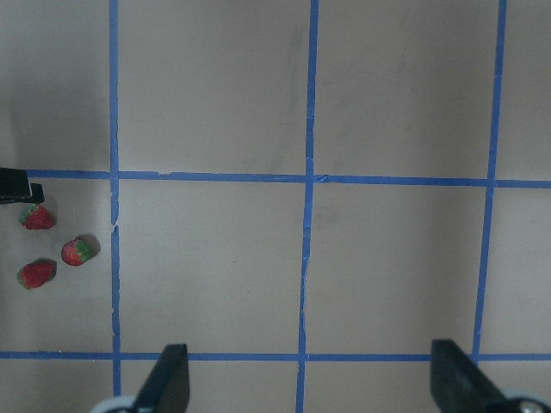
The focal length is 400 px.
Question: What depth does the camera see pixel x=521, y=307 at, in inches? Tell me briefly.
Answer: In this image, the depth of pixel x=521, y=307 is roughly 21.3 in.

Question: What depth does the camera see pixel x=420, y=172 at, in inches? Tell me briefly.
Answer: In this image, the depth of pixel x=420, y=172 is roughly 20.2 in.

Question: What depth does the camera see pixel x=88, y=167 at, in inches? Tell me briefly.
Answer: In this image, the depth of pixel x=88, y=167 is roughly 19.4 in.

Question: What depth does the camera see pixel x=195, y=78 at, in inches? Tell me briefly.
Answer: In this image, the depth of pixel x=195, y=78 is roughly 19.2 in.

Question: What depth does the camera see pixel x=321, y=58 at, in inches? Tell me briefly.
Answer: In this image, the depth of pixel x=321, y=58 is roughly 19.3 in.

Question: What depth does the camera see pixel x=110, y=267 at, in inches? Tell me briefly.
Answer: In this image, the depth of pixel x=110, y=267 is roughly 20.1 in.

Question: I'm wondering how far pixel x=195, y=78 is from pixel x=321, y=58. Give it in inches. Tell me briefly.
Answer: From pixel x=321, y=58 to pixel x=195, y=78 it is 6.2 in.

